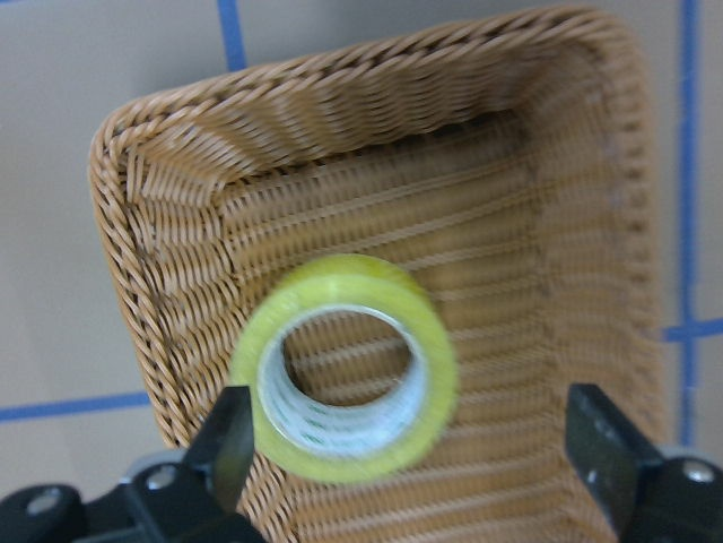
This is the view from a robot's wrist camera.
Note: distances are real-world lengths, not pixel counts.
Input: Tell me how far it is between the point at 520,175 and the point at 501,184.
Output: 12 millimetres
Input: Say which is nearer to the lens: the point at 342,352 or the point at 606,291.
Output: the point at 606,291
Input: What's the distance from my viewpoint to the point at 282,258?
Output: 305 millimetres
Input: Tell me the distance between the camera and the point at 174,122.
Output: 231 millimetres
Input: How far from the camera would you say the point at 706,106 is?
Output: 302 millimetres
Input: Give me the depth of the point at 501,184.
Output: 298 millimetres
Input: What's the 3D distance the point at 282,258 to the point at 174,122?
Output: 101 millimetres
